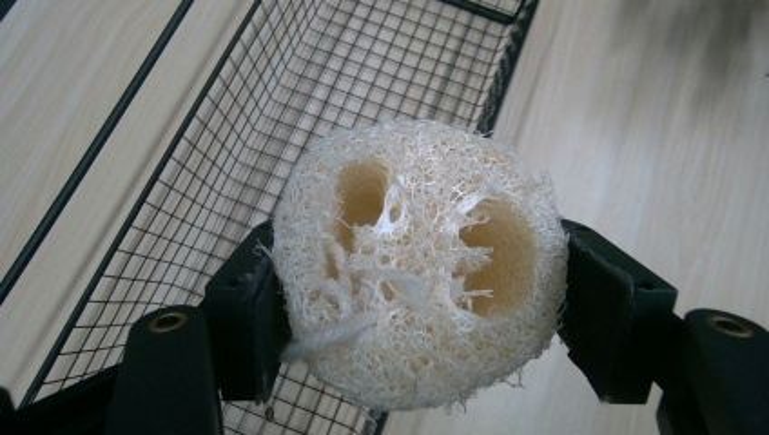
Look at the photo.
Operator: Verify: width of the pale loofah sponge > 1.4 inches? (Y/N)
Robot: Y
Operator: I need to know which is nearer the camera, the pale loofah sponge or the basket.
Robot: The pale loofah sponge
